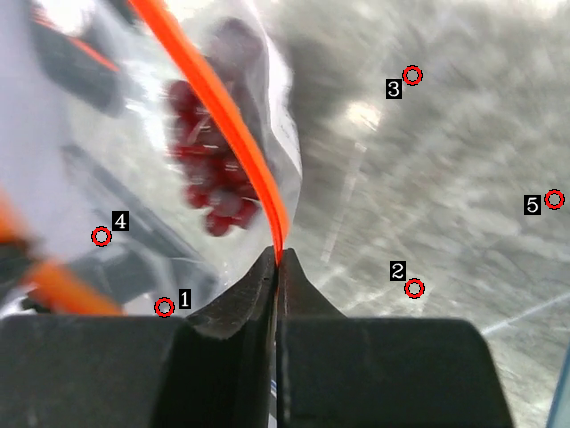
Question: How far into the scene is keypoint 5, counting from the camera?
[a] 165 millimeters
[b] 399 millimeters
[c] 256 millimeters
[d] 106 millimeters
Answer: a

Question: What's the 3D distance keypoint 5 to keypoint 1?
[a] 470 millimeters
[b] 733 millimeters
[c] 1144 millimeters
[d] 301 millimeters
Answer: a

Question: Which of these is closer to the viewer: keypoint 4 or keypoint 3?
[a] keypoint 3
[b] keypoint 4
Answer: a

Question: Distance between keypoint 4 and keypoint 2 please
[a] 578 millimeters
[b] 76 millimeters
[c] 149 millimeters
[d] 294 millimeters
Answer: a

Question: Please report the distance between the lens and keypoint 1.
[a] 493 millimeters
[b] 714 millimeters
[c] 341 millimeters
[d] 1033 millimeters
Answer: a

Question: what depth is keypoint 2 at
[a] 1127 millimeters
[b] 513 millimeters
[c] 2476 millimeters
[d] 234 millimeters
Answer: d

